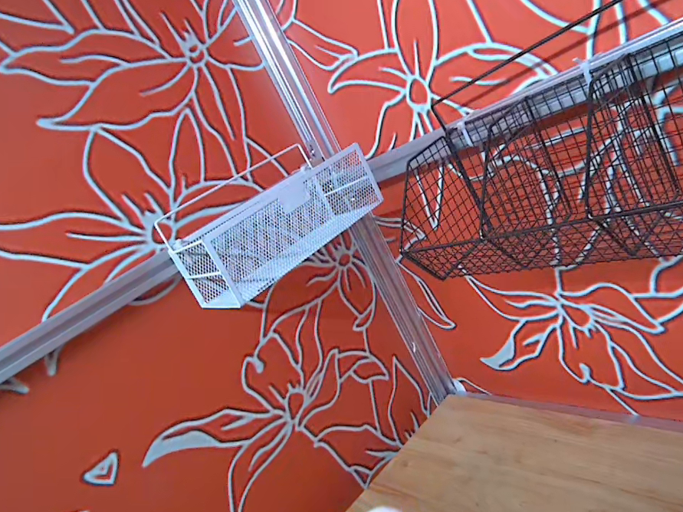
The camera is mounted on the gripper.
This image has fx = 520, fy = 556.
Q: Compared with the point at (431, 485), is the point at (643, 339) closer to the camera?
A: yes
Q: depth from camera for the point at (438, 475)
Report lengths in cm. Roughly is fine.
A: 71 centimeters
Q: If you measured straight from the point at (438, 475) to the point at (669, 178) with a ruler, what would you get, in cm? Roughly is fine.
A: 47 centimeters
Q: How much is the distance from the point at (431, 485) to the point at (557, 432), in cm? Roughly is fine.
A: 19 centimeters
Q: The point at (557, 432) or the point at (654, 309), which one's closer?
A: the point at (654, 309)
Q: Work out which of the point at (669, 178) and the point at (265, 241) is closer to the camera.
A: the point at (669, 178)
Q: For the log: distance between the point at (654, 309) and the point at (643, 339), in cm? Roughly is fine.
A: 5 centimeters
